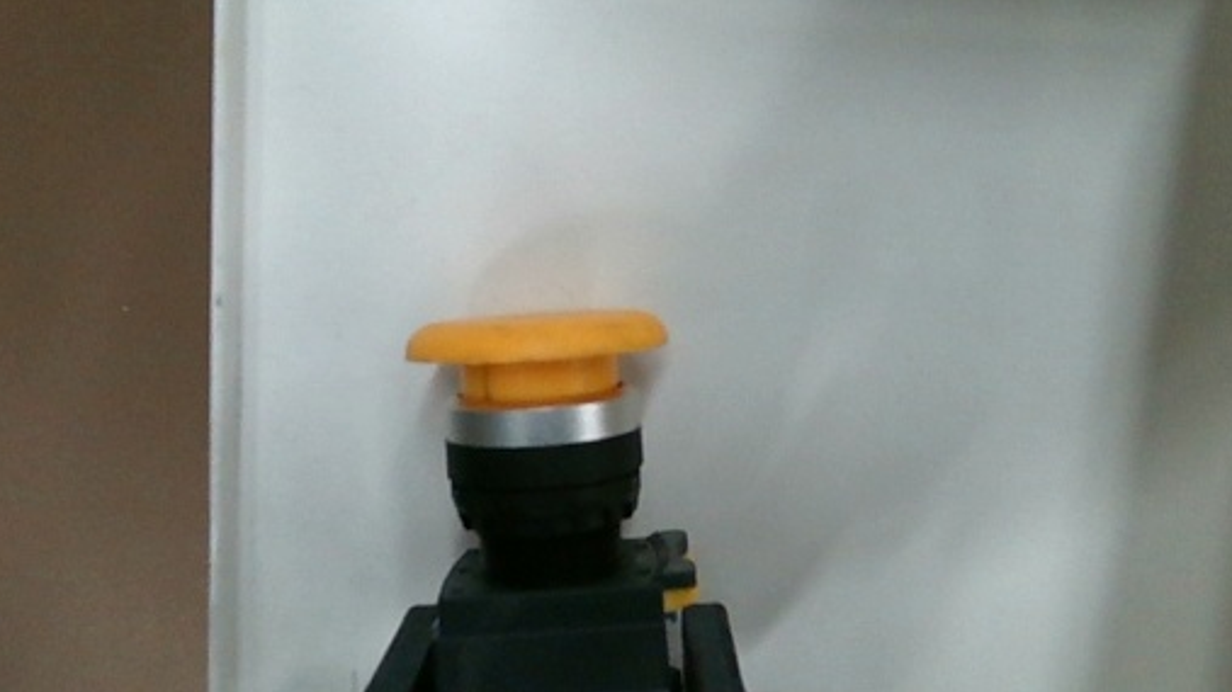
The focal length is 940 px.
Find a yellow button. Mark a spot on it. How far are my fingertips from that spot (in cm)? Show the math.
Where the fingertips would meet: at (565, 651), depth ≈ 16.4 cm
Yellow button: at (521, 360), depth ≈ 12.8 cm
Forward = object depth − fingertip depth = 12.8 − 16.4 = -3.6 cm
Right of the fingertips ≈ -0.4 cm
Down from the fingertips ≈ -5.3 cm
Total distance = √(forward² + right² + down²) = √((-3.6)² + (-0.4)² + (-5.3)²) = 6.4 cm
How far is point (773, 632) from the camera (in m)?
0.172
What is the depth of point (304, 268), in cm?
15.7
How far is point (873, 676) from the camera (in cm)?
17.4
